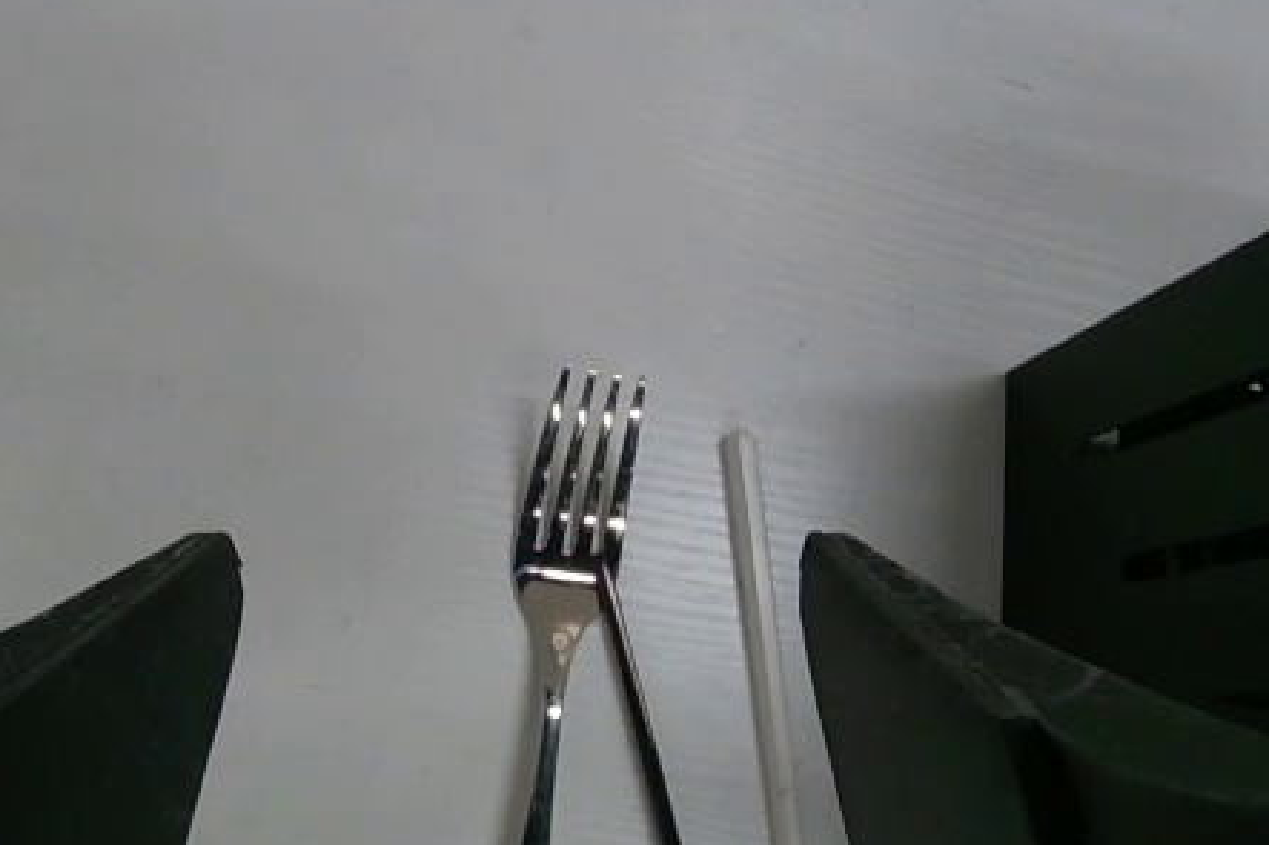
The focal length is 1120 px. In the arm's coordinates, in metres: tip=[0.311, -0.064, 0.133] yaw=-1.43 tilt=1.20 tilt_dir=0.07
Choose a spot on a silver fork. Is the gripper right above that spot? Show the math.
Silver fork: at (554, 708)
Going straight down, the gripper lands at: (439, 657)
Error right in the image ~ 0.027 m
Error up in the image ~ -0.012 m
Image right, in the arm's axes = (cos(yaw), sin(yaw)) = (cos(-1.43), sin(-1.43)) = (0.140, -0.990)
Image up, in the arm's axes = (-sin(yaw), cos(yaw)) = (0.990, 0.140)
Move = error right * image right + error up * image up = 0.027 * (0.140, -0.990) + (-0.012) * (0.990, 0.140) = (-0.008, -0.028) m
Target = tip + move = (0.311, -0.064) + (-0.008, -0.028) = (0.303, -0.092) m
Distance to move = sqrt((-0.008)**2 + (-0.028)**2) = 0.029 m
Lined up (within 0.02 m)? 0.029 >= 0.02, so no
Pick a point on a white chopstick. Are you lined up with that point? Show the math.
White chopstick: at (766, 708)
Going straight down, the gripper lands at: (439, 657)
Error right in the image ~ 0.079 m
Error up in the image ~ -0.012 m
Image right, in the arm's axes = (cos(yaw), sin(yaw)) = (cos(-1.43), sin(-1.43)) = (0.140, -0.990)
Image up, in the arm's axes = (-sin(yaw), cos(yaw)) = (0.990, 0.140)
Move = error right * image right + error up * image up = 0.079 * (0.140, -0.990) + (-0.012) * (0.990, 0.140) = (-0.001, -0.080) m
Target = tip + move = (0.311, -0.064) + (-0.001, -0.080) = (0.310, -0.144) m
Distance to move = sqrt((-0.001)**2 + (-0.080)**2) = 0.080 m
Lined up (within 0.02 m)? 0.080 >= 0.02, so no
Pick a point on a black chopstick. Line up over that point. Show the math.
Black chopstick: at (668, 837)
Going straight down, the gripper lands at: (439, 657)
Error right in the image ~ 0.054 m
Error up in the image ~ -0.042 m
Image right, in the arm's axes = (cos(yaw), sin(yaw)) = (cos(-1.43), sin(-1.43)) = (0.140, -0.990)
Image up, in the arm's axes = (-sin(yaw), cos(yaw)) = (0.990, 0.140)
Move = error right * image right + error up * image up = 0.054 * (0.140, -0.990) + (-0.042) * (0.990, 0.140) = (-0.034, -0.059) m
Target = tip + move = (0.311, -0.064) + (-0.034, -0.059) = (0.277, -0.123) m
Distance to move = sqrt((-0.034)**2 + (-0.059)**2) = 0.068 m
Lined up before the move (within 0.02 m)? 0.068 >= 0.02, so no
